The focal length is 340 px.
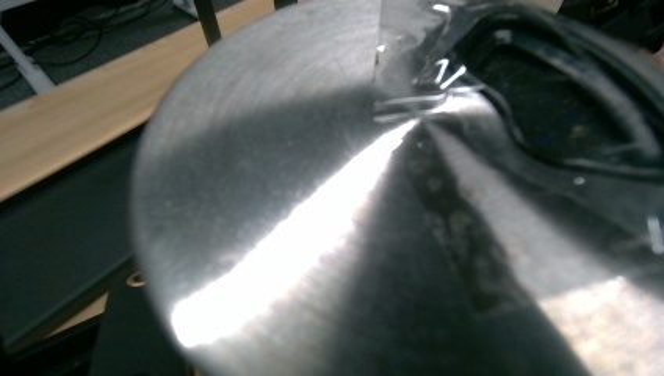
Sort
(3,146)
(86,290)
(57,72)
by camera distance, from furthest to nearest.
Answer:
(57,72), (3,146), (86,290)

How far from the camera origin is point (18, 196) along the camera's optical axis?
0.240m

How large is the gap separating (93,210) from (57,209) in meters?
0.026

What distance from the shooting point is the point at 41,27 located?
143.1 cm

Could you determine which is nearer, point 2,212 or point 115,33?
point 2,212

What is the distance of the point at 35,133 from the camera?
281 millimetres

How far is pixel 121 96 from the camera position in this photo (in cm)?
31.0

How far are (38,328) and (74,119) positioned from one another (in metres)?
0.183

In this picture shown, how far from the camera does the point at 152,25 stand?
60.99 inches

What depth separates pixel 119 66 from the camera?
0.340m

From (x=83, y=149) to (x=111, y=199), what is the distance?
2.52 inches

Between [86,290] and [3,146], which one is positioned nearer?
[86,290]

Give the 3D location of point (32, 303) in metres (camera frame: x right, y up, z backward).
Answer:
(-0.172, -0.066, -0.193)

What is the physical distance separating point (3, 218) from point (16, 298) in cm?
6.8

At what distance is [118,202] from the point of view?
23.6cm

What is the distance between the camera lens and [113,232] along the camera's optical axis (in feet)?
0.726

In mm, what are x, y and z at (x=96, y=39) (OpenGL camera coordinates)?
(-1032, 649, -1474)
